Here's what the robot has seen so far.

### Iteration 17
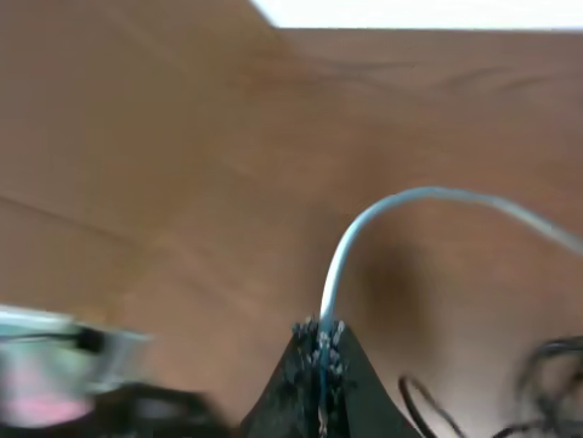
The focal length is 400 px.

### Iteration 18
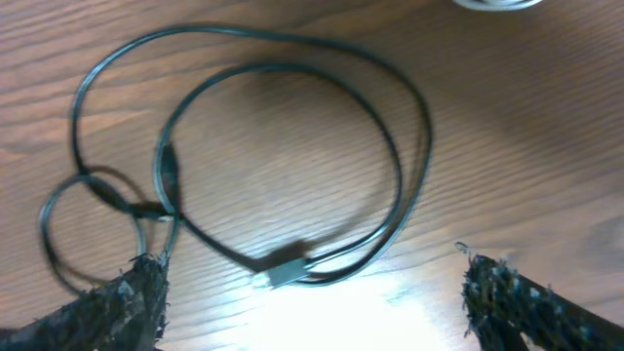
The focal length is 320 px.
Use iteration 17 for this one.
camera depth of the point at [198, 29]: 850 mm
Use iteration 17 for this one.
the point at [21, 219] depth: 768 mm
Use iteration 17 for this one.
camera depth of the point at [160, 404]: 389 mm
